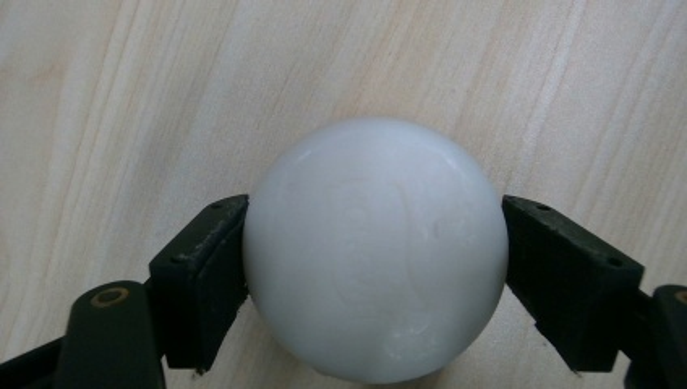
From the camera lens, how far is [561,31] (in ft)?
0.37

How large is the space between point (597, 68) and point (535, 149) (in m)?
0.03

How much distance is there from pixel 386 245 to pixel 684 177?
0.359 ft

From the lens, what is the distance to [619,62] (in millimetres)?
112

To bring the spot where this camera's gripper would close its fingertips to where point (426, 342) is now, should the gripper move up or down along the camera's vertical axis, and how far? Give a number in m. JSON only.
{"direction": "down", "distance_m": 0.023}

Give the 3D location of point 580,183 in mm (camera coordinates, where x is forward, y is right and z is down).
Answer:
(112, 76, -3)

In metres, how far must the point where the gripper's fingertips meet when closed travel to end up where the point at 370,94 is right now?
0.04

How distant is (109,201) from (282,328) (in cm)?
8.3

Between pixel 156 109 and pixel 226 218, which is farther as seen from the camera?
pixel 156 109

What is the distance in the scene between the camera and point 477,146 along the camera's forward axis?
0.373ft

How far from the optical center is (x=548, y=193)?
113mm

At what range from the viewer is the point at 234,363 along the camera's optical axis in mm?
117

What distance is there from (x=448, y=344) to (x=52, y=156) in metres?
0.14

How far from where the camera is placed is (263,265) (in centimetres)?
7.7

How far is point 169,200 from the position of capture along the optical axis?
0.12 meters

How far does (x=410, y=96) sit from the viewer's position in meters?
0.12

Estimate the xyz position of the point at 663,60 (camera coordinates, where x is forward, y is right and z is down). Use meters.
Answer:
(0.112, 0.102, -0.043)

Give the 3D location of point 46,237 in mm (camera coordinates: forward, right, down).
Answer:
(119, -101, 15)

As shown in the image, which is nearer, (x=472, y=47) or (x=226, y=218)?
(x=226, y=218)

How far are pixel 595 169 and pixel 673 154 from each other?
2.5 cm

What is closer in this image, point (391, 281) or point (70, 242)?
point (391, 281)

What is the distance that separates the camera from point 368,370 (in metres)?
0.07

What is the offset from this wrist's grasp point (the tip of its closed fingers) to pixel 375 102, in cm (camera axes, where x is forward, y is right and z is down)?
(0.1, 0.1, -3.7)

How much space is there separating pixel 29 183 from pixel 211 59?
7.5 centimetres

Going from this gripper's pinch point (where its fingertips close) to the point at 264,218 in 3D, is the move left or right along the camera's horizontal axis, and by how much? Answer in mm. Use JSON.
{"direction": "left", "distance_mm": 27}
